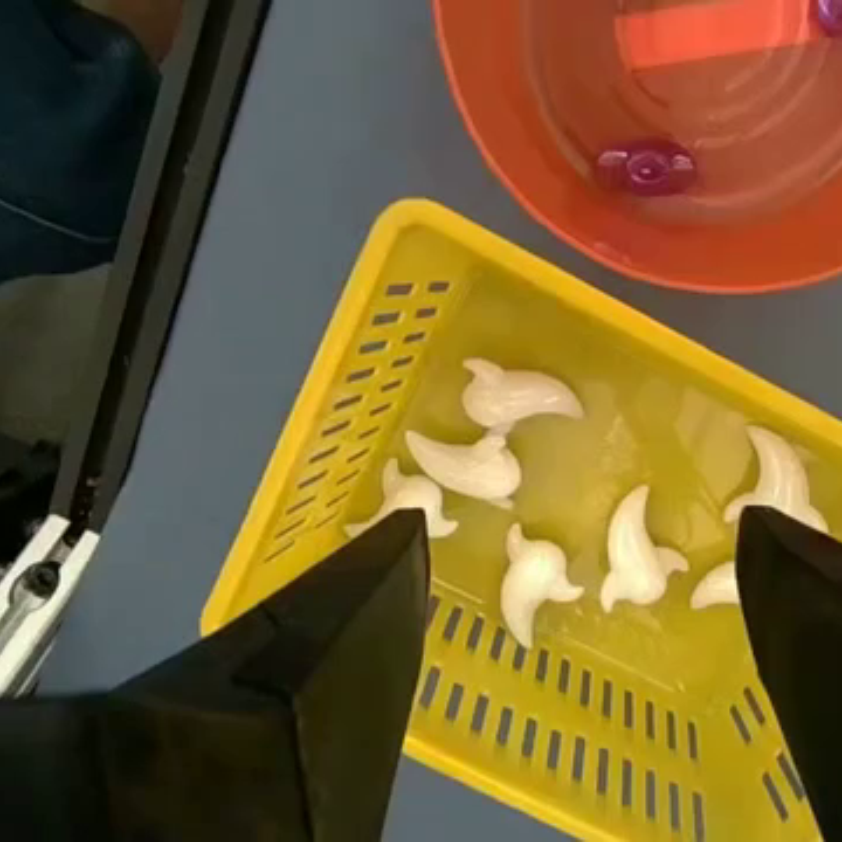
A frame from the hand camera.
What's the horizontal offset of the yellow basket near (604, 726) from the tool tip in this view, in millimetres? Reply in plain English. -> Taken left-right from the claw, the yellow basket near (604, 726) is located 13mm right.
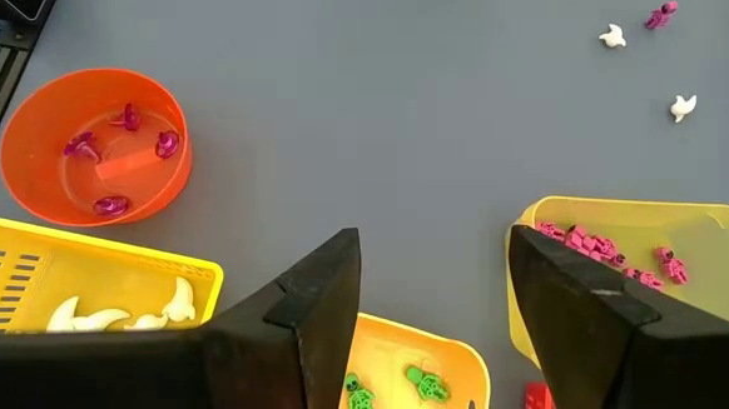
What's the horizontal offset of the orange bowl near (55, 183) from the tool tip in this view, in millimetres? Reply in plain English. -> Taken left-right from the claw, the orange bowl near (55, 183) is located 266mm left.
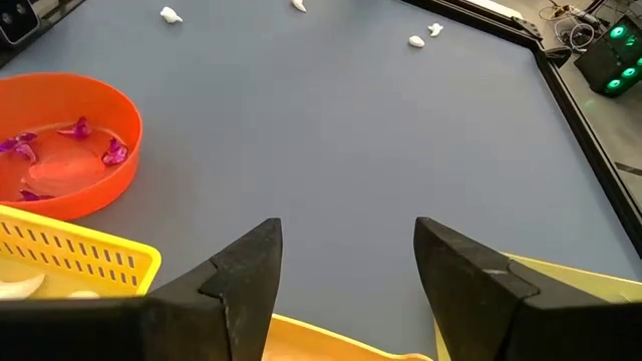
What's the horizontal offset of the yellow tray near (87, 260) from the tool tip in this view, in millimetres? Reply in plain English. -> Taken left-right from the claw, the yellow tray near (87, 260) is located 155mm left.
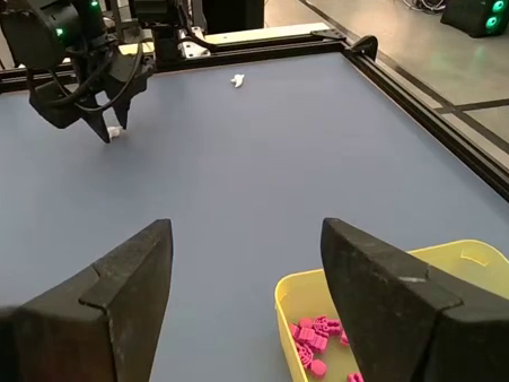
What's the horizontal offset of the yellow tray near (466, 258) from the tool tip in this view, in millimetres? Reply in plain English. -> Taken left-right from the claw, the yellow tray near (466, 258) is located 203mm right.
